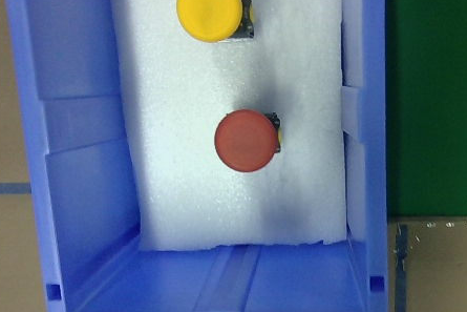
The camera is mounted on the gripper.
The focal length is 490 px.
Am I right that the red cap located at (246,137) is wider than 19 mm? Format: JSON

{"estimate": true}

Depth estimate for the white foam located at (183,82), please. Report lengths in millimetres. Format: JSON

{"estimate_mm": 372}

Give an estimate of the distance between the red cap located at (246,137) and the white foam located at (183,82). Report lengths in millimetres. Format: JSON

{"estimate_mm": 100}

